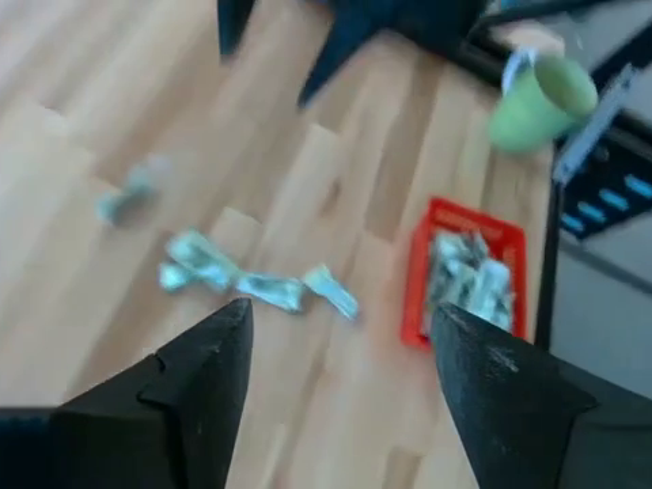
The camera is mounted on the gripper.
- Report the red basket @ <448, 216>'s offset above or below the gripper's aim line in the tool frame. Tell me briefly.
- It's 6.7 cm down in the gripper's frame.
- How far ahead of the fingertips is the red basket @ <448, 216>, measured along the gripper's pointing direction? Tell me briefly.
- 33.7 cm in the pointing direction.
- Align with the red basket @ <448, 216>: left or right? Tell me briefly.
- I'd say right.
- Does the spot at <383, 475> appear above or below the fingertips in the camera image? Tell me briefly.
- The spot at <383, 475> appears below the fingertips in the camera image.
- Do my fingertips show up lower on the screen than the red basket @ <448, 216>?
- Yes.
